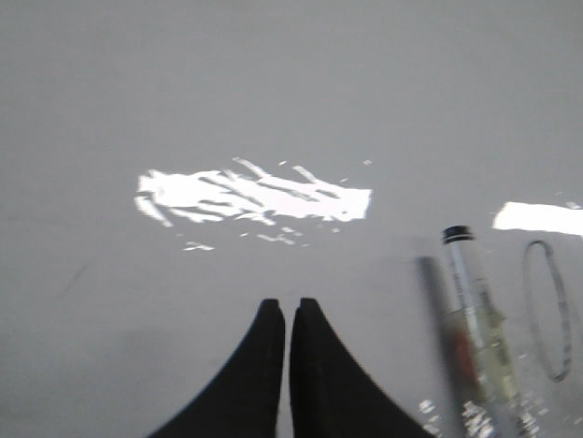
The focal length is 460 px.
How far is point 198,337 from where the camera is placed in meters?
0.200

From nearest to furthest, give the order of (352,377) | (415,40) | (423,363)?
(352,377) < (423,363) < (415,40)

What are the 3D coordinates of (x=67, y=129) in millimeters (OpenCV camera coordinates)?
(-103, -41, 213)

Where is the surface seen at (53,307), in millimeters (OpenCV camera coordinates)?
(-94, 35, 185)

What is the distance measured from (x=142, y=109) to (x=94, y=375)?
126mm

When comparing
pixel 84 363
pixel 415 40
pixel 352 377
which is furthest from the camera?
pixel 415 40

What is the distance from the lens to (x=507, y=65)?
379 mm

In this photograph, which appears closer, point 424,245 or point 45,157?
point 45,157

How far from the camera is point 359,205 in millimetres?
259

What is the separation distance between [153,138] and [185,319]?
0.294 ft

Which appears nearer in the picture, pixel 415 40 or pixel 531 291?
pixel 531 291

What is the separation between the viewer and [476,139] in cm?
32.1

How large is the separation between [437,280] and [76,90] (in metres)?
0.212

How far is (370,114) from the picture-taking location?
0.954 feet

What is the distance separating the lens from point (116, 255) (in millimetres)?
200

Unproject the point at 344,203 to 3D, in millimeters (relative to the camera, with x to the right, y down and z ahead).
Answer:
(29, -9, 255)

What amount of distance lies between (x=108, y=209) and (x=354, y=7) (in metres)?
0.232

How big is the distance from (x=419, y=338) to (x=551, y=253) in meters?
0.129

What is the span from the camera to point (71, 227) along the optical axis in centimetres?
19.8

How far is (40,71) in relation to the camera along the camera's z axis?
219 millimetres

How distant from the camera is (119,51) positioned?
239 mm

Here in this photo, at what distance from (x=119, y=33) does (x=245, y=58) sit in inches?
2.74

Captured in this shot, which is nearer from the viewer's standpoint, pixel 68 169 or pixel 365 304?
pixel 68 169
